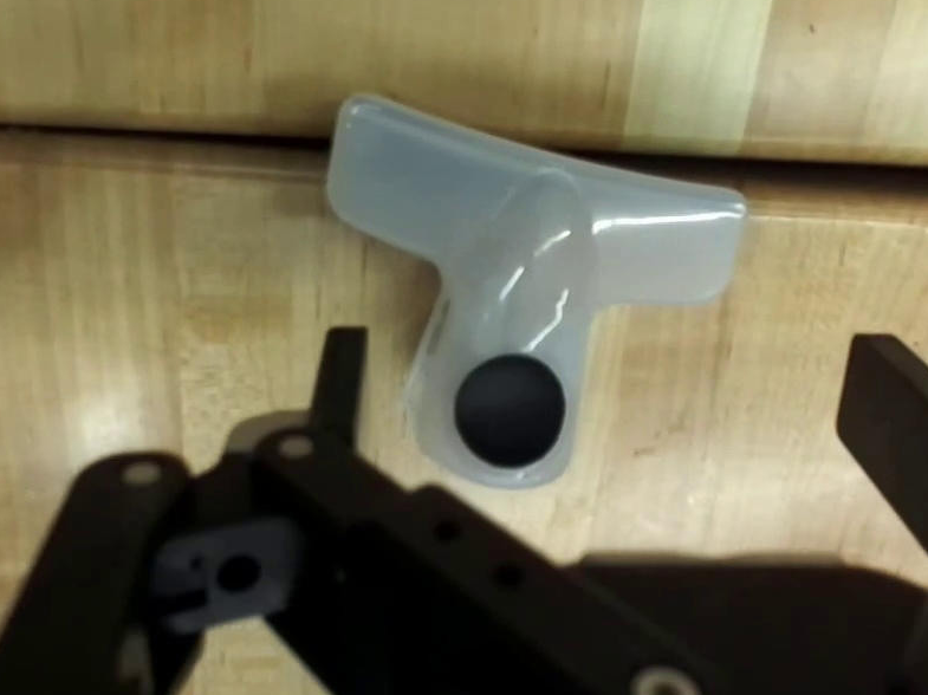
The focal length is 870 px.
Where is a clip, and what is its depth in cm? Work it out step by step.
Location: (517, 305)
Endpoints: (462, 477), (547, 151)
Size in the image = √((547 - 462)² + (477 - 151)²) = 337 px
Physical size ≈ 6.5 cm
Distance from the camera = focal length × physical size / size in the image = 870 × 6.5 / 337 = 16.8 cm
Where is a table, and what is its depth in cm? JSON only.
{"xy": [47, 299], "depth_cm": 19.7}
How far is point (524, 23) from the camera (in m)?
0.175
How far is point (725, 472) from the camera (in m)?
0.220
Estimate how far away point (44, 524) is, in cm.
22.2
